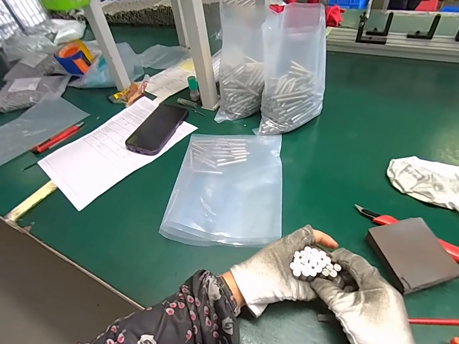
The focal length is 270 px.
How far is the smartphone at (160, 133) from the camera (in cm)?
61.7
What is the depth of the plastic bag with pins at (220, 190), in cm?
47.5
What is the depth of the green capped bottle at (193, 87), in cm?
68.5
